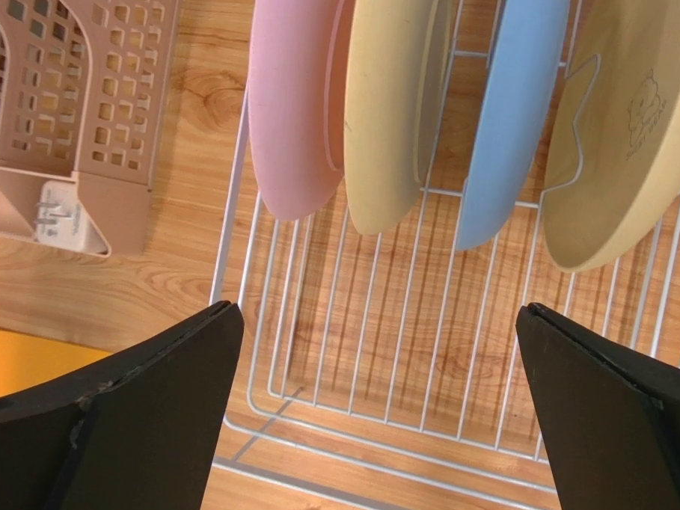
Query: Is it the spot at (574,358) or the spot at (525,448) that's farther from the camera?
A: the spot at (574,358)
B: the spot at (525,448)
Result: B
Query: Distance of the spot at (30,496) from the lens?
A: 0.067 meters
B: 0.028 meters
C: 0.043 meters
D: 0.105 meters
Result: A
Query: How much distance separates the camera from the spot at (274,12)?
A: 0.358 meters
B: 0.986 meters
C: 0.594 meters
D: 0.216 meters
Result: D
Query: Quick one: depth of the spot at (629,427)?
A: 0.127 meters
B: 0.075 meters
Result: B
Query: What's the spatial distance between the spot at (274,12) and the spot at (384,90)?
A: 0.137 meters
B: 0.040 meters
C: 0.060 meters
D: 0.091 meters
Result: C
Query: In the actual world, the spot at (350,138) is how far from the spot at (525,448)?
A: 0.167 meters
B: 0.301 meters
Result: B
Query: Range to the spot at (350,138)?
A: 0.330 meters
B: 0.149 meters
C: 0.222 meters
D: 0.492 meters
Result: C
